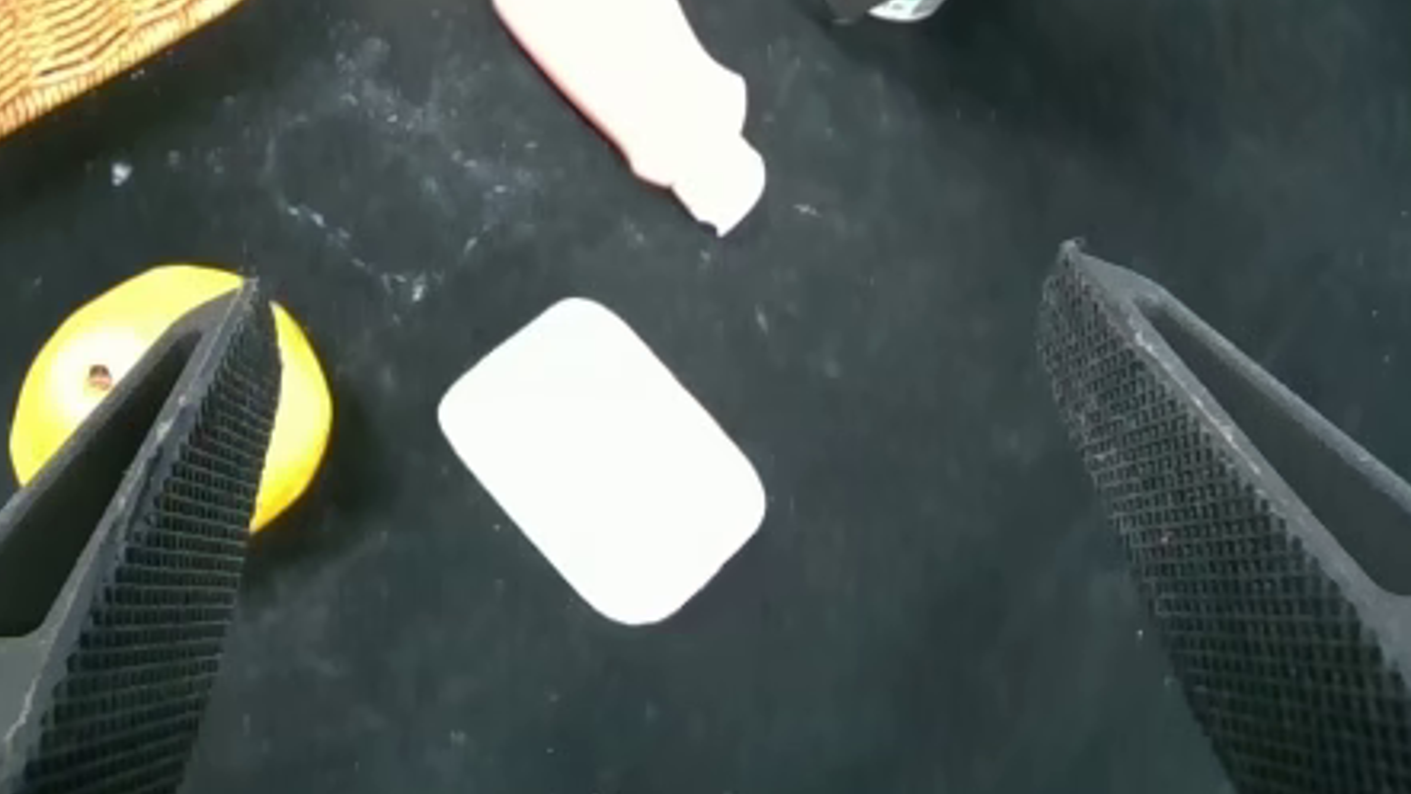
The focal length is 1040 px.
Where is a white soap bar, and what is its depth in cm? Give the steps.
Location: (590, 446)
Edge pixels: (502, 346), (709, 577)
Size in pixels = √((709 - 502)² + (577 - 346)²) = 310 px
Real size ≈ 8.7 cm
Depth = focal length · real size / size in pixels = 1040 · 8.7 / 310 = 29.2 cm
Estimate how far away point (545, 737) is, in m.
0.27
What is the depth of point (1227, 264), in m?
0.41
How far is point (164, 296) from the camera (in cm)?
23.3
